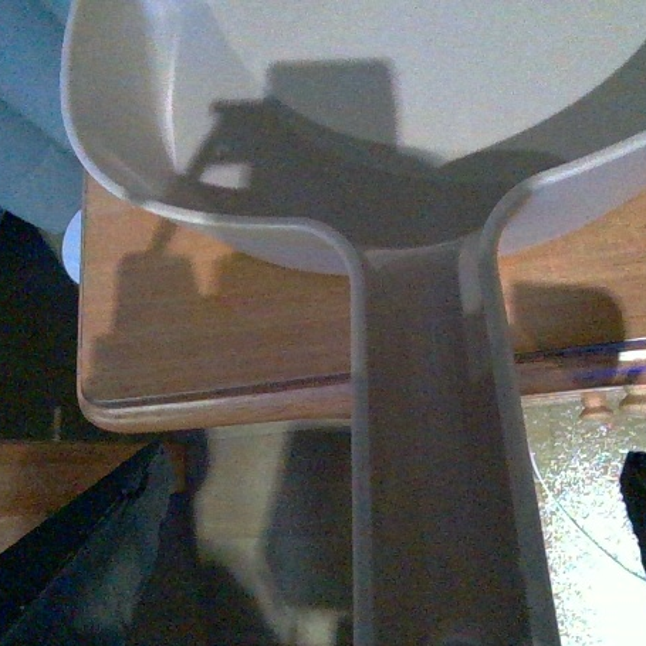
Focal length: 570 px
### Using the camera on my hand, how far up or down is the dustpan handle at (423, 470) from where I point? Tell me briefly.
Estimate: 0.1 inches down.

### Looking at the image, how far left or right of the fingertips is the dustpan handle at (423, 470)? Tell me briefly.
Estimate: 0.2 inches right.

